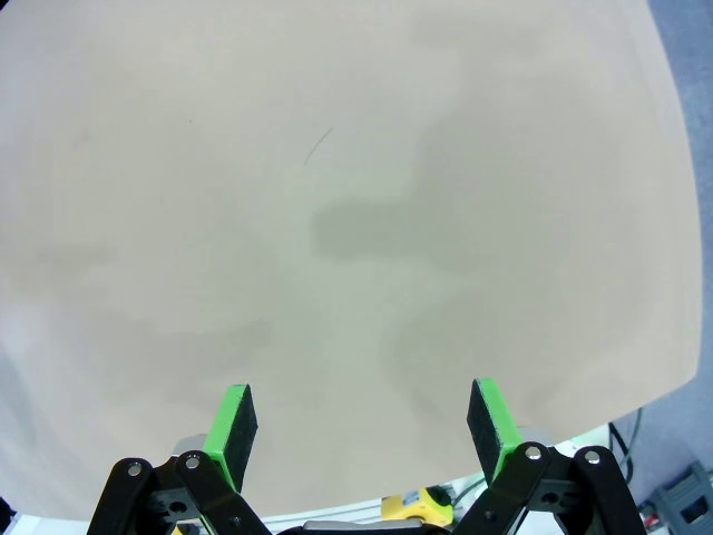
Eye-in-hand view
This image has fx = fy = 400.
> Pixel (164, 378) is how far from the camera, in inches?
About 12.7 inches.
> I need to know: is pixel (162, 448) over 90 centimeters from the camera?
No.
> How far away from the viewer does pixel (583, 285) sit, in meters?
About 0.265 meters.
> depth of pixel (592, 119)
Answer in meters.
About 0.220 meters.
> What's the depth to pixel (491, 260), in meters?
About 0.262 meters.
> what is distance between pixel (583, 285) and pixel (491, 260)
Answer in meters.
About 0.077 meters.
